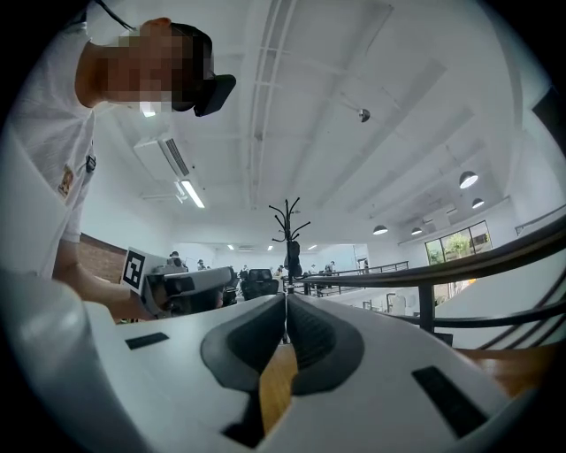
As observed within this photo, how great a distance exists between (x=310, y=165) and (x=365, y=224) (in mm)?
4703

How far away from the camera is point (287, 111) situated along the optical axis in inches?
93.05

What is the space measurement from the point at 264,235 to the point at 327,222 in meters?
2.97

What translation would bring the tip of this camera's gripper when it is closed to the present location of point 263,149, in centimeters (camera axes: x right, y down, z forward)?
(-45.4, -187.9, 278.8)

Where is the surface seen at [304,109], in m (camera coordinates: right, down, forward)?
(0.477, -2.539, 2.310)

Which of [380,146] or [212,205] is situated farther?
[212,205]

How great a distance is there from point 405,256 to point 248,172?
31.794 ft

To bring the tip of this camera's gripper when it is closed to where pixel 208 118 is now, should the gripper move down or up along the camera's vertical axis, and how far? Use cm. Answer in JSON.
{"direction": "up", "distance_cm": 236.3}

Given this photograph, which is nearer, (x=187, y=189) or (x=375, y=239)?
(x=187, y=189)

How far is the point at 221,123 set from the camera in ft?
7.63

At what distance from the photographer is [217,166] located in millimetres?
3417

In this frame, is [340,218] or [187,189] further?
[340,218]

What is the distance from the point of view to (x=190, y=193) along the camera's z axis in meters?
3.25

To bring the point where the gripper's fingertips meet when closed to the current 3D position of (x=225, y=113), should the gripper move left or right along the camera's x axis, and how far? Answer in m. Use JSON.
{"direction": "left", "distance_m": 1.184}

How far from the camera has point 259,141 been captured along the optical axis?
284.1cm

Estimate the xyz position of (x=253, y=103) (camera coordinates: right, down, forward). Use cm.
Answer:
(-54.7, -230.9, 195.0)

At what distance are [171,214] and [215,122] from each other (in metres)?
4.41

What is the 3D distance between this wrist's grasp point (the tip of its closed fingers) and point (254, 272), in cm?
217.0

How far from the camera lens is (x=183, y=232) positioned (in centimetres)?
503.0

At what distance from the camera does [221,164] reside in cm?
335.8

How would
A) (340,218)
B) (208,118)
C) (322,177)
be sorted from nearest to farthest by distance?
(208,118)
(322,177)
(340,218)

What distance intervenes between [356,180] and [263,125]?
379.0 cm

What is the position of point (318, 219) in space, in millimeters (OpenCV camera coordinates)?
(1679, -325, 6049)

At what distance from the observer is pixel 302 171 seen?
160.43 inches

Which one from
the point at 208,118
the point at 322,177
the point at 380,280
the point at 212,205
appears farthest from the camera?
the point at 212,205

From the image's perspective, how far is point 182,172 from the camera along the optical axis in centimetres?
249.8

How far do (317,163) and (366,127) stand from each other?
5.627 feet
